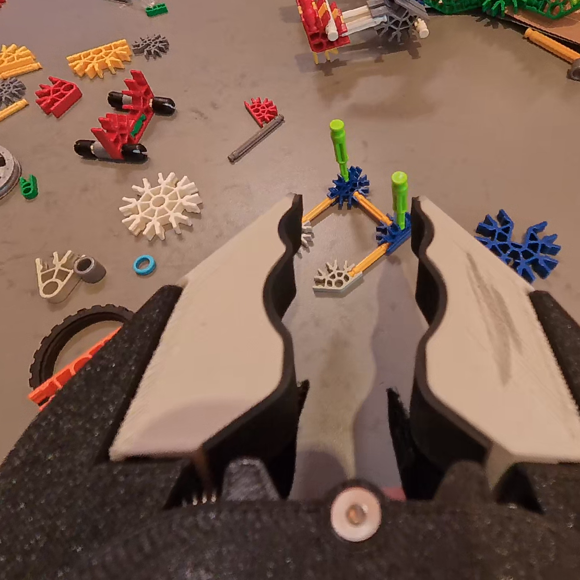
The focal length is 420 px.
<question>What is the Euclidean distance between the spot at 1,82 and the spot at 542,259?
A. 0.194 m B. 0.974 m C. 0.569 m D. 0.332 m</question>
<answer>D</answer>
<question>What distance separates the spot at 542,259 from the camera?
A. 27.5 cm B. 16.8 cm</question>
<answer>B</answer>
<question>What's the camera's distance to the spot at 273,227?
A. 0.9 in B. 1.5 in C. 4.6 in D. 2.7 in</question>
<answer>C</answer>
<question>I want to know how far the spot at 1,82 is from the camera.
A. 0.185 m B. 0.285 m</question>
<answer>B</answer>
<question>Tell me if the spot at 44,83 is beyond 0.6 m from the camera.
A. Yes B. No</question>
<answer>B</answer>
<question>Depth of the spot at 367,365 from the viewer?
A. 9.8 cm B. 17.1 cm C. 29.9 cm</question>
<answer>B</answer>
